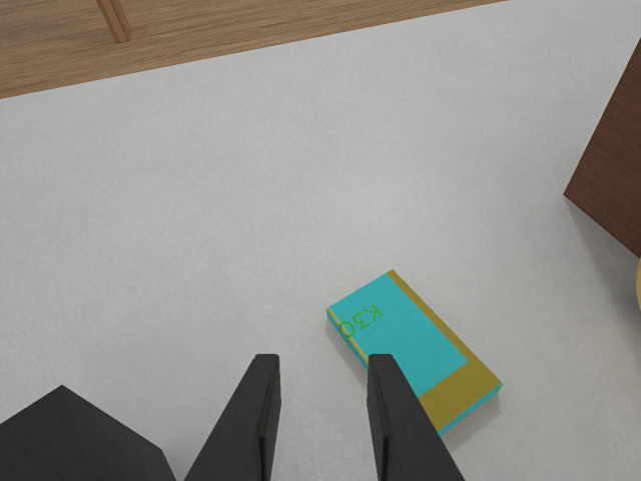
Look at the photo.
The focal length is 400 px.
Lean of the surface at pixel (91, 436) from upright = 0 degrees
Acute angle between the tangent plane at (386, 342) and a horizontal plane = 0 degrees
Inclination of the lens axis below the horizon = 49 degrees
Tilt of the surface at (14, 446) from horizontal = 0 degrees
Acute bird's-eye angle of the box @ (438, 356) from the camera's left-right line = 58 degrees
